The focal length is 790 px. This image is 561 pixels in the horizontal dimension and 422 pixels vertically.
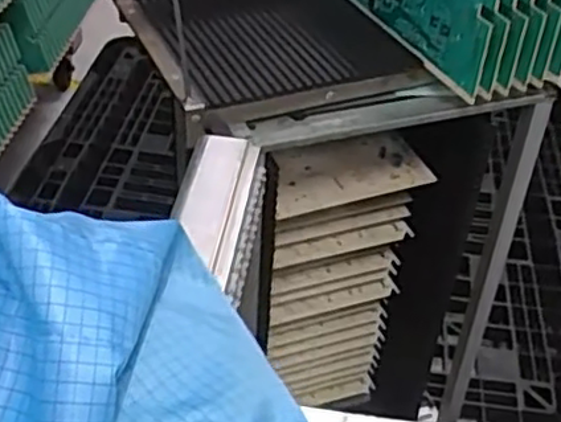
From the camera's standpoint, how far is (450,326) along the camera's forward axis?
118.6cm

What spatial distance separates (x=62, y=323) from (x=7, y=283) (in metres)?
0.037

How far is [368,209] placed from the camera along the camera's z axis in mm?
860

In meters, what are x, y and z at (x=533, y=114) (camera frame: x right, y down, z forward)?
(0.240, -0.092, 0.742)

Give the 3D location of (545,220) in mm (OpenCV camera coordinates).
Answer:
(450, 15, 1342)

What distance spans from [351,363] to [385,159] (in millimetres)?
319

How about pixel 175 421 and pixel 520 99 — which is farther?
pixel 520 99

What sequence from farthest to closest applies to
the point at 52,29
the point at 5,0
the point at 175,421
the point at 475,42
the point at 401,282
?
1. the point at 52,29
2. the point at 5,0
3. the point at 401,282
4. the point at 475,42
5. the point at 175,421

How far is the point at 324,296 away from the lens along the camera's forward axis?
944mm

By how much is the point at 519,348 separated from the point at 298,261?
484mm

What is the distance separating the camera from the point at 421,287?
0.983 m

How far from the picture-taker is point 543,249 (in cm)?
129.9

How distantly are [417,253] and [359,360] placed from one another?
7.15 inches

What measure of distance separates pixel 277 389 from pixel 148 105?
1.419 m

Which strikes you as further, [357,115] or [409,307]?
[409,307]

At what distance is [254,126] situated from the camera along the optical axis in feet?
2.221

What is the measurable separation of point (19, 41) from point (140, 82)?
0.359m

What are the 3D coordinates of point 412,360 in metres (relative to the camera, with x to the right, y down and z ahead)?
(0.177, 0.199, 1.074)

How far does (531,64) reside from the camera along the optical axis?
2.180 ft

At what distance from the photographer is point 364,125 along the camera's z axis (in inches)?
26.30

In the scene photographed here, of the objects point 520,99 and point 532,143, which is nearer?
point 520,99

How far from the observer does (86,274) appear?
24.6 cm

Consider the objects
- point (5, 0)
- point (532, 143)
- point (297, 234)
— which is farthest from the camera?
point (5, 0)
